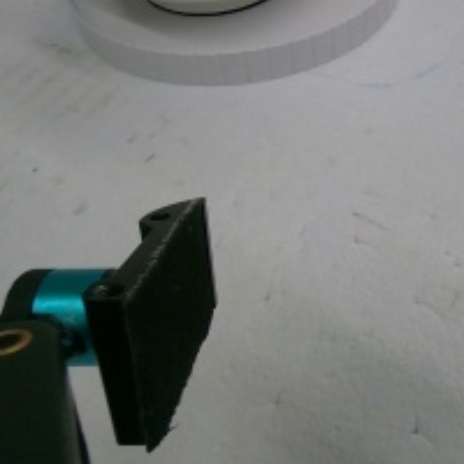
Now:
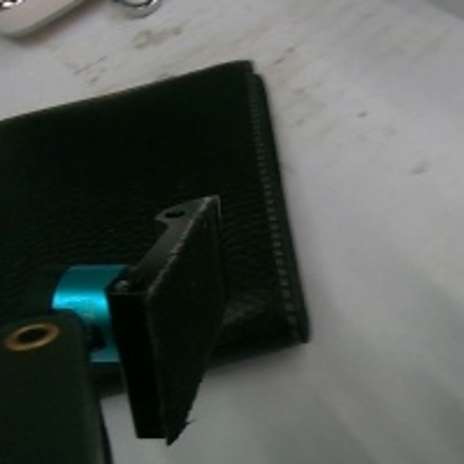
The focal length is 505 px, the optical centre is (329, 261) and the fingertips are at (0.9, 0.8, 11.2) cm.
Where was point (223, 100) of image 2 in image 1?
out of view
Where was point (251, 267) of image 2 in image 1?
out of view
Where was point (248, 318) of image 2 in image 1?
out of view
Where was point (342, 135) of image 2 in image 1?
[13, 191]
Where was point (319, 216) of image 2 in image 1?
out of view
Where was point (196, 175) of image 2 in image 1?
out of view
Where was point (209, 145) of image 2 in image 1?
out of view
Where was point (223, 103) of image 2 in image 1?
out of view
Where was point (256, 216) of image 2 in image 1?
out of view
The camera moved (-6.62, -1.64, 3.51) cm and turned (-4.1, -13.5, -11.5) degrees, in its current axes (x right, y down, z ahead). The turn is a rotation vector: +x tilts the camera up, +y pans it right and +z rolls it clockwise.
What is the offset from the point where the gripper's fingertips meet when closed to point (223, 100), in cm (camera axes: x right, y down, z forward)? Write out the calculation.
In image 1: out of view, so can't triangulate
Depth by eye ~ 16.2 cm
Right of the camera = (x - centre x) * depth / focal length = (223 - 329) * 16.2 / 505 = -3.4 cm
Down from the camera = (y - centre y) * depth / focal length = (100 - 261) * 16.2 / 505 = -5.2 cm
From the fingertips = (right, down, depth) - fingertips = (-3.4, -5.2, 16.2) - (0.9, 0.8, 11.2) = (-4.3, -6.0, 5.0) cm
Between the fingers? no
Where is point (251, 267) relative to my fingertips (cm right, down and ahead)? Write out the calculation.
In image 1: out of view, so can't triangulate
Depth by eye ~ 12.5 cm
Right of the camera = (x - centre x) * depth / focal length = (251 - 329) * 12.5 / 505 = -1.9 cm
Down from the camera = (y - centre y) * depth / focal length = (267 - 261) * 12.5 / 505 = 0.1 cm
From the fingertips = (right, down, depth) - fingertips = (-1.9, 0.1, 12.5) - (0.9, 0.8, 11.2) = (-2.8, -0.7, 1.3) cm
Between the fingers? maybe
